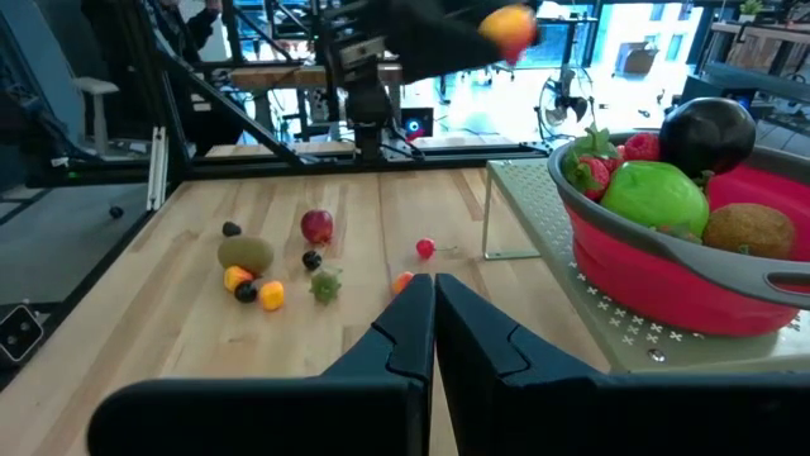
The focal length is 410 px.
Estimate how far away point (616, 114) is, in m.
3.567
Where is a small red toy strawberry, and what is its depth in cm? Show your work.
Pixel: (642, 150)
Opposite edges: (625, 146), (658, 146)
Size in pixels = 658 - 625 = 33 px
Physical size ≈ 2.3 cm
Depth = focal length × physical size / size in pixels = 410 × 2.3 / 33 = 28.6 cm
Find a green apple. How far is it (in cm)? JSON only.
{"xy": [653, 195], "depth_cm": 25.5}
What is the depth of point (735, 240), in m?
0.254
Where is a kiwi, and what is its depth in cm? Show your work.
Pixel: (246, 252)
Opposite edges: (220, 248), (273, 260)
Size in pixels = √((273 - 220)² + (260 - 248)²) = 54 px
Physical size ≈ 6.8 cm
Depth = focal length × physical size / size in pixels = 410 × 6.8 / 54 = 51.6 cm
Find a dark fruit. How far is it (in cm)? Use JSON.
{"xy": [310, 259], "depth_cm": 53.2}
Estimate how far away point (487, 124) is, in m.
3.234
